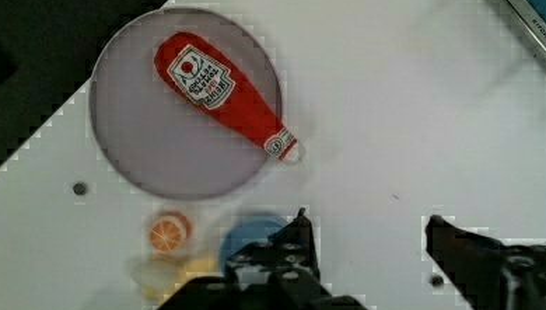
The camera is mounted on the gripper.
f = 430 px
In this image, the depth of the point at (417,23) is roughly 57 cm.
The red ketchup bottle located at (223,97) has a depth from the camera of 50 cm.
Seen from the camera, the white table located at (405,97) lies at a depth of 57 cm.
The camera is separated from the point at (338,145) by 56 cm.
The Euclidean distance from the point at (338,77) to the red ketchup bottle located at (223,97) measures 16 cm.
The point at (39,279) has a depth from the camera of 55 cm.
